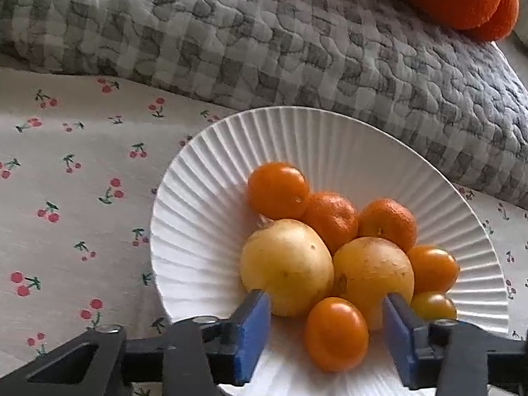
Point to the cherry-print cloth. (x=9, y=220)
Give a pixel on an orange tomato, and its distance along the optical axis in m. (x=335, y=332), 0.20 m
